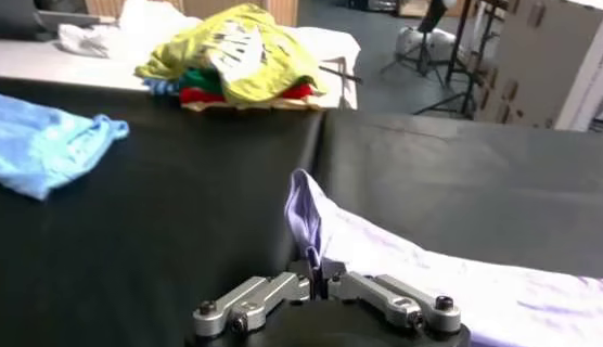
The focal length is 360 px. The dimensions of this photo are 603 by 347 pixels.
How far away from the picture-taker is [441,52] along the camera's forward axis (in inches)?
135.09

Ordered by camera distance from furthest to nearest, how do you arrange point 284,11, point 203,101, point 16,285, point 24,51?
point 284,11 > point 24,51 > point 203,101 > point 16,285

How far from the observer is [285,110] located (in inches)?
23.57

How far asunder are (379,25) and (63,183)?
5097 millimetres

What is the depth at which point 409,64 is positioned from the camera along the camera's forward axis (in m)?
3.475

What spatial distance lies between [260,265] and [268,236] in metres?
0.038

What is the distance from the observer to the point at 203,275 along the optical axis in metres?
0.309

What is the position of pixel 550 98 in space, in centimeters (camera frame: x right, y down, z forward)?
(90.6, -27.3, 129.3)

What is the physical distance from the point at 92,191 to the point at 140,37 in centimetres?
55.4

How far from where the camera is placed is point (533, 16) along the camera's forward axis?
1.431 metres

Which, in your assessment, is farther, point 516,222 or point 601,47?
point 601,47

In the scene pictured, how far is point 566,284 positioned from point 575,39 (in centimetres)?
125.1

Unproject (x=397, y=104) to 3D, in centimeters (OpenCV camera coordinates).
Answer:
(71.2, -50.9, 265.4)

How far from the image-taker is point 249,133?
52.9 cm

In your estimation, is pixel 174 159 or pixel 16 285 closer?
pixel 16 285

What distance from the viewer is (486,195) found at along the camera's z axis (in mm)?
419

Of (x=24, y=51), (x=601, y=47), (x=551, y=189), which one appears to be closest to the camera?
(x=551, y=189)

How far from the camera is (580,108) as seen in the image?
1.211 metres

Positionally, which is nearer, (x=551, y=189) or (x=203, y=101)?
(x=551, y=189)

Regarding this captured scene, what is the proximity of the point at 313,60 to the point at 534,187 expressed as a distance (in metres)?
0.414

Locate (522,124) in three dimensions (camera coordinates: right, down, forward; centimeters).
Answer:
(91.5, -20.4, 147.2)

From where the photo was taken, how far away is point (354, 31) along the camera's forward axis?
14.724 ft

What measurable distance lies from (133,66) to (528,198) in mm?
753
